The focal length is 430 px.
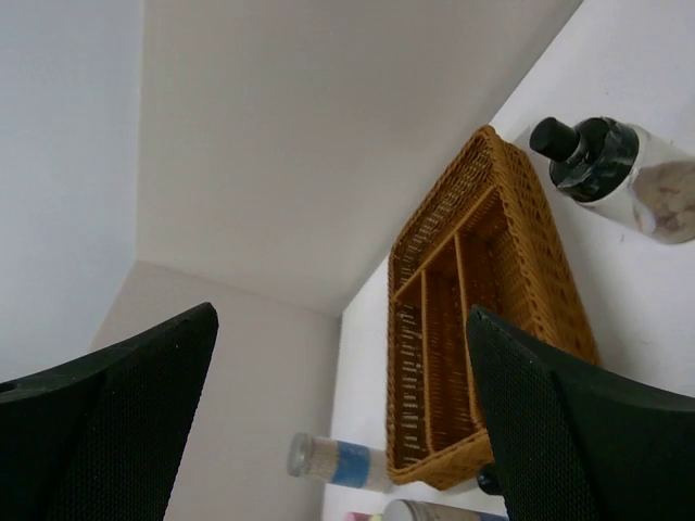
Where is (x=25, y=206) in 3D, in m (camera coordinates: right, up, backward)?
(-0.752, 0.115, -0.955)

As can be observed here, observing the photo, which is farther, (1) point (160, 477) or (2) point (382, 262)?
(2) point (382, 262)

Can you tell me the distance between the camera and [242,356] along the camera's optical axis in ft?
3.375

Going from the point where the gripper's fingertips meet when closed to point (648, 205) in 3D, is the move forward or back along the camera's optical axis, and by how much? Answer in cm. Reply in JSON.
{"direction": "forward", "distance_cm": 14.6}

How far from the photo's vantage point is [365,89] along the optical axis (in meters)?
0.699

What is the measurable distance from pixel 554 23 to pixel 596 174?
0.442 meters

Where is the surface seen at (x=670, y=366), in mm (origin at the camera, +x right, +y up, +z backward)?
(220, -76, -295)

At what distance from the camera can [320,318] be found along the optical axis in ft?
3.885

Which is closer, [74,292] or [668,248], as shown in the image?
[668,248]

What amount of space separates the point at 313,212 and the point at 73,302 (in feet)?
2.138

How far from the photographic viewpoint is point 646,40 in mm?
412

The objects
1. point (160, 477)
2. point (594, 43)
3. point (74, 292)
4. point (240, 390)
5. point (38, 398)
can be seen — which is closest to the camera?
point (38, 398)

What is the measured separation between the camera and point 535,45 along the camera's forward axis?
2.059ft

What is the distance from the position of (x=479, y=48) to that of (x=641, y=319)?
0.483 m

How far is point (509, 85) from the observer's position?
675 millimetres

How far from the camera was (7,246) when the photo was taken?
3.226ft

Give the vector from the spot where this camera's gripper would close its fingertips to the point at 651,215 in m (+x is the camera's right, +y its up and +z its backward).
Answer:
(0.216, 0.049, -0.152)

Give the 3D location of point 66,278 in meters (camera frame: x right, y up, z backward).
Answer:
(-0.713, -0.052, -1.035)

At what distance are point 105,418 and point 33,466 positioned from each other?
1.8cm

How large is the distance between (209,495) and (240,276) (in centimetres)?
49.3

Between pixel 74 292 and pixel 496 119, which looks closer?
pixel 496 119

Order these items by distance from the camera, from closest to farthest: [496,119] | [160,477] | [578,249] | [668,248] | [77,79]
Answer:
[160,477] < [668,248] < [578,249] < [496,119] < [77,79]

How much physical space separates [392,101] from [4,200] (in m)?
0.886

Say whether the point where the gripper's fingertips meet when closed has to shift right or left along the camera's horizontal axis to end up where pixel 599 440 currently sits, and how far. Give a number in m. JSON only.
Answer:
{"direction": "right", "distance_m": 0.043}

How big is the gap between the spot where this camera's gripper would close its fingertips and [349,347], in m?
0.878

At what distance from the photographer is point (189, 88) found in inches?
27.89

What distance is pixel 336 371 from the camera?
110.1 centimetres
